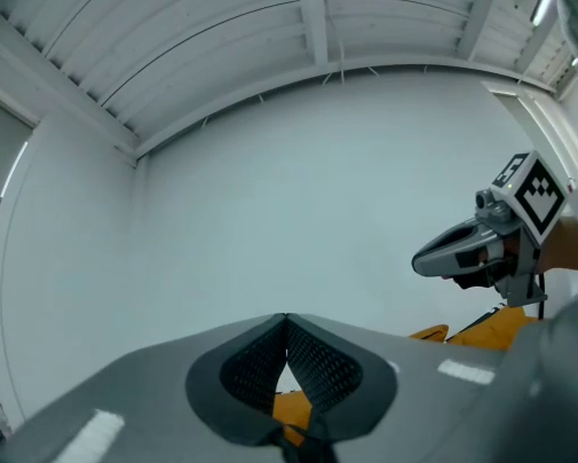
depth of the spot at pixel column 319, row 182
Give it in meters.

1.037

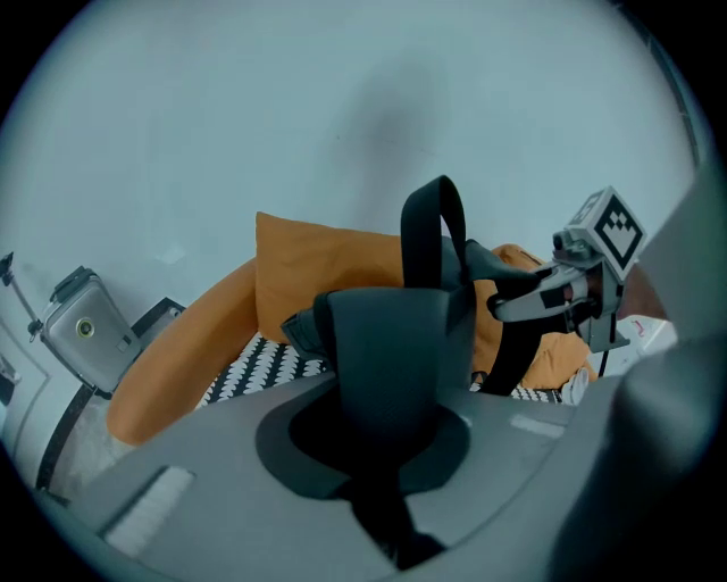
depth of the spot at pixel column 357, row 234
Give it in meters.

0.410

